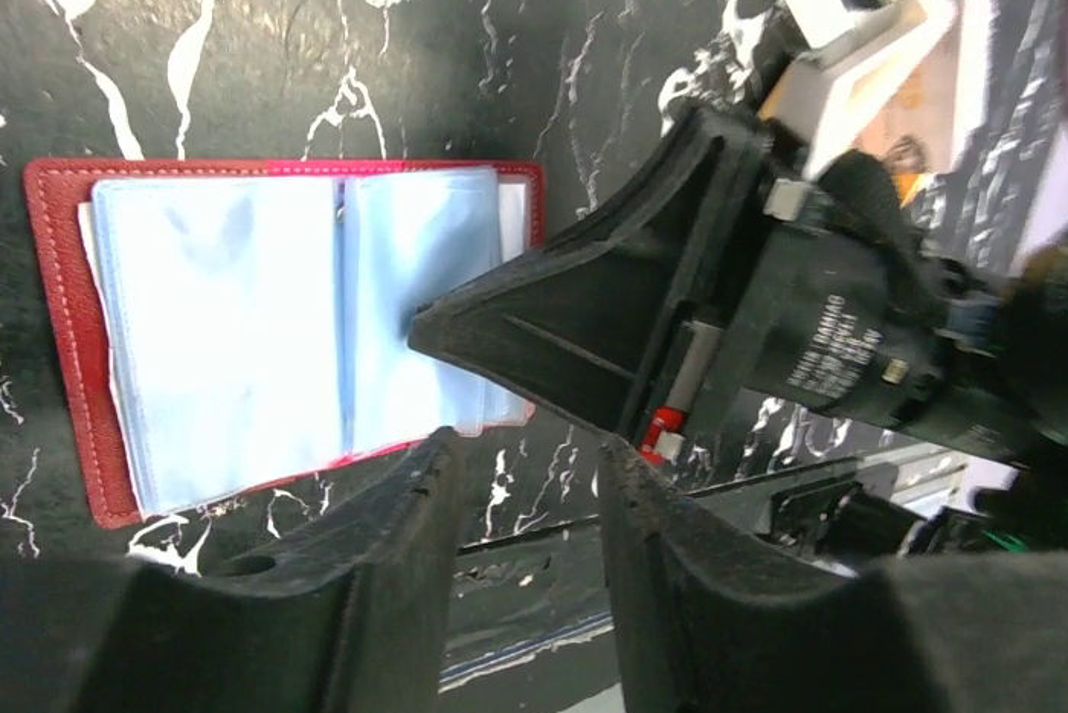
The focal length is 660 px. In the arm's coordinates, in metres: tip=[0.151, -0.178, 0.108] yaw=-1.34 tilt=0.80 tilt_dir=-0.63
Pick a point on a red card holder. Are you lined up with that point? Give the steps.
Red card holder: pixel (61, 180)
Going straight down, the gripper lands at: (359, 335)
Error right in the image ~ -0.069 m
Error up in the image ~ 0.054 m
Image right, in the arm's axes = (cos(yaw), sin(yaw)) = (cos(-1.34), sin(-1.34)) = (0.229, -0.973)
Image up, in the arm's axes = (-sin(yaw), cos(yaw)) = (0.973, 0.229)
Move = error right * image right + error up * image up = -0.069 * (0.229, -0.973) + 0.054 * (0.973, 0.229) = (0.037, 0.080) m
Target = tip + move = (0.151, -0.178) + (0.037, 0.080) = (0.188, -0.098) m
Length of the move = sqrt(0.037**2 + 0.080**2) = 0.088 m
Lined up (within 0.02 m)? 0.088 >= 0.02, so no
